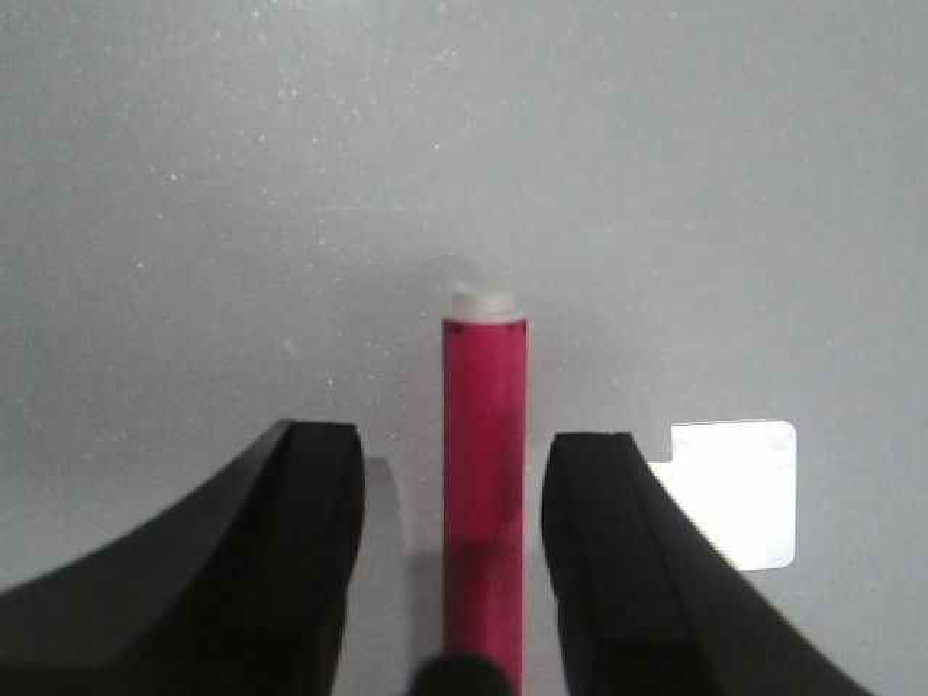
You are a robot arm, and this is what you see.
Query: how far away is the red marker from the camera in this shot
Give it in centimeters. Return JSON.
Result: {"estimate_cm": 12.4}
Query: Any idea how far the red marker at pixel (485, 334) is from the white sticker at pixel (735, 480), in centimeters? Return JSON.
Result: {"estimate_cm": 6.2}
